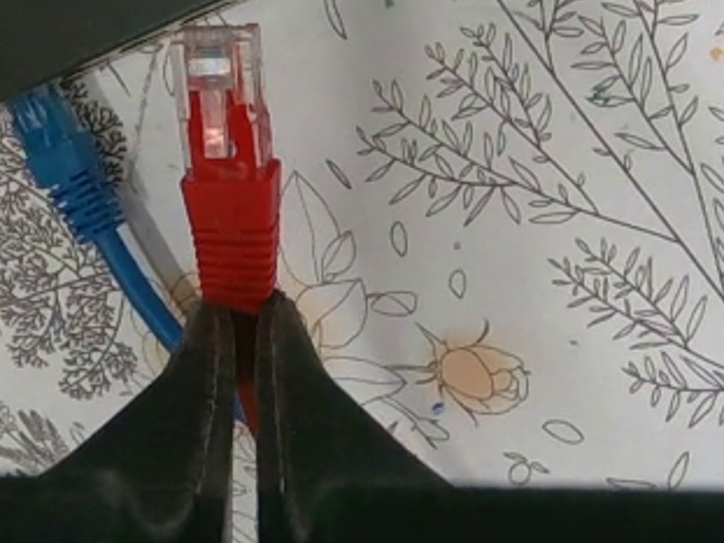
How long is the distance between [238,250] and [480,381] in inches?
3.39

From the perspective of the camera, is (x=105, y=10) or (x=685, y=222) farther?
(x=685, y=222)

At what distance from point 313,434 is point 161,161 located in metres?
0.125

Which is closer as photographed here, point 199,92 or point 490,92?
point 199,92

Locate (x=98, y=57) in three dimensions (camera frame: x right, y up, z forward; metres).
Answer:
(-0.051, 0.042, 0.171)

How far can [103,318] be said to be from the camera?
21.6cm

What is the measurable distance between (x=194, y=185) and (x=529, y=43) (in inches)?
3.24

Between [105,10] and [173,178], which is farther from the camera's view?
[173,178]

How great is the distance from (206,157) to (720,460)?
5.21 inches

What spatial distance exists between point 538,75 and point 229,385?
0.106 m

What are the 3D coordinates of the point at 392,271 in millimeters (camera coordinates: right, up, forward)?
(6, 0, 200)

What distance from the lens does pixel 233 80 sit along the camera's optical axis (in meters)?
0.127

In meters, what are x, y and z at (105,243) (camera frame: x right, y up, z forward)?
(-0.055, 0.006, 0.193)

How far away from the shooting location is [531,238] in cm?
19.4

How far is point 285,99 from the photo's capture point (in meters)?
0.192

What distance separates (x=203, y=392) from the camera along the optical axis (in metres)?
0.100

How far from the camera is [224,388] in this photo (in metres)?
0.105

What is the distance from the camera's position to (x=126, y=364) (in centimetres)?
21.9

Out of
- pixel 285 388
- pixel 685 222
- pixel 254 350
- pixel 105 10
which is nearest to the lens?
pixel 285 388

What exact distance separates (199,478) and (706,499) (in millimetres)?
50

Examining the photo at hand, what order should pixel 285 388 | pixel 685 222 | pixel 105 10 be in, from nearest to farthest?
pixel 285 388 < pixel 105 10 < pixel 685 222

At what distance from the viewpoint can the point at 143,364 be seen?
8.58 inches

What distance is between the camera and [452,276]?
199mm
